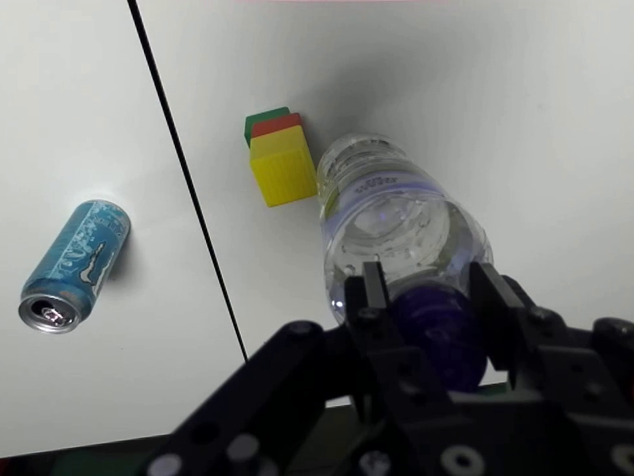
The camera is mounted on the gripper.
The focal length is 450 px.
(1) Test: the yellow block located at column 283, row 168 width greater than 3 centimetres?
Solution: Yes
(2) please estimate depth for the yellow block located at column 283, row 168
Answer in centimetres.
Solution: 39.1
